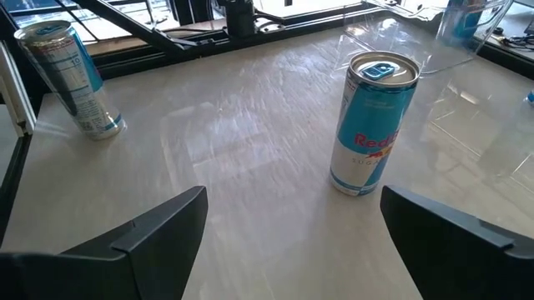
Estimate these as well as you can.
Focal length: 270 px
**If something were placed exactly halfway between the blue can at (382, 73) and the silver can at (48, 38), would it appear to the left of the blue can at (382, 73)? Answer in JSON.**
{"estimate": "yes"}

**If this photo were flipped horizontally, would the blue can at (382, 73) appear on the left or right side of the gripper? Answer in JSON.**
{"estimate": "left"}

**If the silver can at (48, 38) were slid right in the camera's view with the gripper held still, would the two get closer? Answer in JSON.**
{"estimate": "yes"}

